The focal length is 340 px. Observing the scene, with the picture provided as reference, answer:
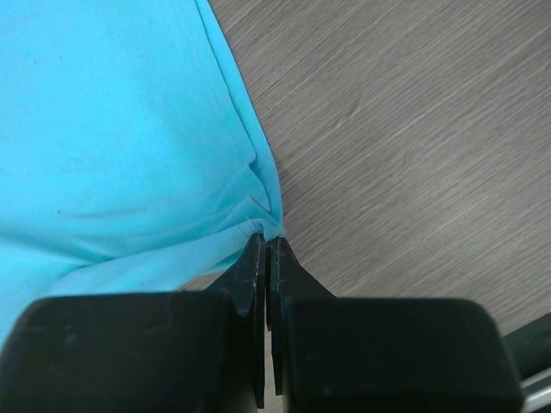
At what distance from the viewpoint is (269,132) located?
243mm

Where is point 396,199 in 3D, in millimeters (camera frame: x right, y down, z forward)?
(82, -5, 230)

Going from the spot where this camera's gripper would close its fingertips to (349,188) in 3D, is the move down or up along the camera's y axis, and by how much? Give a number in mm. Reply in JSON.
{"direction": "up", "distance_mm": 31}

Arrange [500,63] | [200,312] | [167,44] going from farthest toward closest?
[167,44], [500,63], [200,312]

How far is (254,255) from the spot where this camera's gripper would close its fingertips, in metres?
0.032

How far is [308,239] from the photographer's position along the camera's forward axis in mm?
245

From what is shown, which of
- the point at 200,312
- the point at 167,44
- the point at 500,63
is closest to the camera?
the point at 200,312

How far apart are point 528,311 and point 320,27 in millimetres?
236

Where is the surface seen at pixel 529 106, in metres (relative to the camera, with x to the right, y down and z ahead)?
(0.158, -0.063, 0.209)

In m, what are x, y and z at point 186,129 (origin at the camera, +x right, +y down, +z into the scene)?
(-0.064, -0.055, 0.240)

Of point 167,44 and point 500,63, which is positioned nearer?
point 500,63

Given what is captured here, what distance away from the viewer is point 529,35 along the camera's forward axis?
206 mm

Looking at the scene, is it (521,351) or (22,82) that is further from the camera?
(22,82)

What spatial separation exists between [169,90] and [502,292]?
0.879 feet

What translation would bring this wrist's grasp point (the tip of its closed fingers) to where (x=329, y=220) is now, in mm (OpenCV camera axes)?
(40, -8, 91)

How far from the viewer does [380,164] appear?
9.06 inches

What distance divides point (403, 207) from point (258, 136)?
0.365ft

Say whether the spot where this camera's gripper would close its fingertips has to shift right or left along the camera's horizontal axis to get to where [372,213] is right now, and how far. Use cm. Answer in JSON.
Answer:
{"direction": "right", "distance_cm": 6.9}

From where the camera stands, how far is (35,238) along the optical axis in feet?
0.865

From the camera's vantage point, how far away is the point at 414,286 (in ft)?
0.765

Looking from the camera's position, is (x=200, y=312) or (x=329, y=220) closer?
(x=200, y=312)

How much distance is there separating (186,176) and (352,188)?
0.387ft

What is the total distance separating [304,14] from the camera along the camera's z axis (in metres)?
0.231

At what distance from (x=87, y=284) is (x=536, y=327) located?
1.038 ft

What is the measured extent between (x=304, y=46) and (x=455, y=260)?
18.0 centimetres

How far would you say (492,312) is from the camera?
0.737 feet

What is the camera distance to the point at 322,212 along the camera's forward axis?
0.241 metres
